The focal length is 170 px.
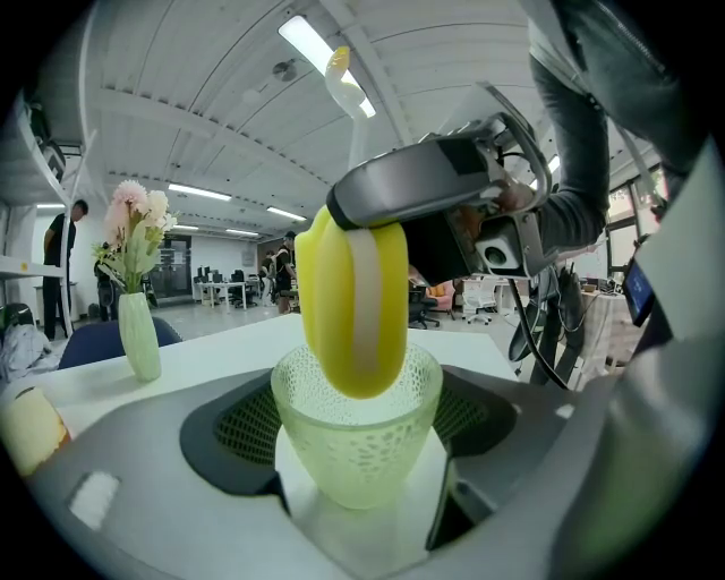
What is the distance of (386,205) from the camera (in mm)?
75

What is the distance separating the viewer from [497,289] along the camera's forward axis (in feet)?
10.149

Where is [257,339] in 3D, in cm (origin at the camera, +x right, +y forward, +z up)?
(-22.3, 34.0, -11.9)

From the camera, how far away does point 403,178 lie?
73 millimetres

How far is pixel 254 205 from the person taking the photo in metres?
3.734

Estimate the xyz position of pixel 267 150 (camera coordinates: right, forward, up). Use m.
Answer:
(-1.344, 1.966, 2.049)

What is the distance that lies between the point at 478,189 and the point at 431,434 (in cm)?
19.2

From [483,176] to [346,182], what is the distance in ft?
0.261

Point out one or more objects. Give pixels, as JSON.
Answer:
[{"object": "pale green dotted cup", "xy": [356, 448]}]

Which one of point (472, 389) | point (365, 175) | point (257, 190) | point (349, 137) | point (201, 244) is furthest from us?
point (201, 244)

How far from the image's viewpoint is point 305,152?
7.268 ft

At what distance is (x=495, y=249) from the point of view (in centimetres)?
11.4

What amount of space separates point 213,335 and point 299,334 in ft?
0.714

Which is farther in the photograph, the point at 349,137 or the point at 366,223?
the point at 349,137

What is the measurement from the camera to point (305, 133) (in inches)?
71.05

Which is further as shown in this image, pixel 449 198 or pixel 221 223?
pixel 221 223

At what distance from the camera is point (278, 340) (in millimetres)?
339

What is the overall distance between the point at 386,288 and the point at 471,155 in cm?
9.2
